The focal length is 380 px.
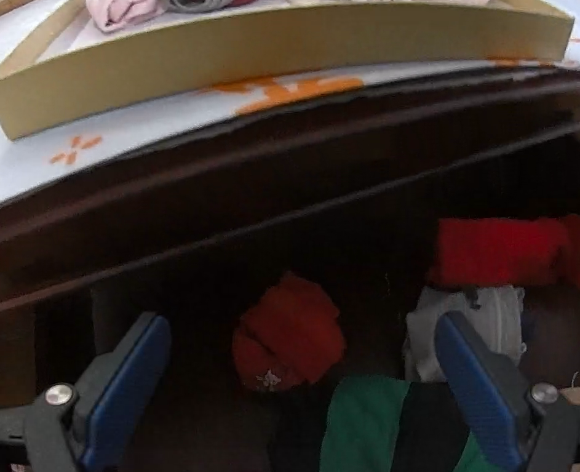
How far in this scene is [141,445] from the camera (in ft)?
0.584

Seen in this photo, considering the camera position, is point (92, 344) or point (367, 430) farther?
point (92, 344)

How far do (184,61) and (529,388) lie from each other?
5.40 inches

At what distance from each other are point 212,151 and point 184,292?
6.09 inches

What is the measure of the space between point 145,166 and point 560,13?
22.0 centimetres

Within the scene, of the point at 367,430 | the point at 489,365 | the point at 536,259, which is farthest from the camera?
the point at 536,259

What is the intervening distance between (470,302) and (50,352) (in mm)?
242

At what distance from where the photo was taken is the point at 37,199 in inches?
3.96

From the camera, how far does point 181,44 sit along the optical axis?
0.108 m

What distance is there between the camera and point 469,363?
85 mm

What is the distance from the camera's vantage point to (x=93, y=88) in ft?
0.364

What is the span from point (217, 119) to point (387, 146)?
6.4 centimetres

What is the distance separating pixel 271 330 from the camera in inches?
7.90

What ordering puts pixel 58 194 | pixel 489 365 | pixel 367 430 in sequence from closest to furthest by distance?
pixel 489 365, pixel 58 194, pixel 367 430

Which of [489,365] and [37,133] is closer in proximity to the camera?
[489,365]

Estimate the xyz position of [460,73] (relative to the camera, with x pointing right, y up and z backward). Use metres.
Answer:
(0.069, 0.065, -0.132)

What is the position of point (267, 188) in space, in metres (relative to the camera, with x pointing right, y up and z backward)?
(-0.008, 0.016, -0.128)

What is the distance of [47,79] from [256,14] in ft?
0.250

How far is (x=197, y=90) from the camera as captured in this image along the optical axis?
0.122 metres

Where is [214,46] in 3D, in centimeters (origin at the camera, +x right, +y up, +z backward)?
(-2.5, 6.2, -11.1)

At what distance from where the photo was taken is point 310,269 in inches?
9.98

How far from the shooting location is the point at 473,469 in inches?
5.36

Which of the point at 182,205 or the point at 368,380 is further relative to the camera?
the point at 368,380
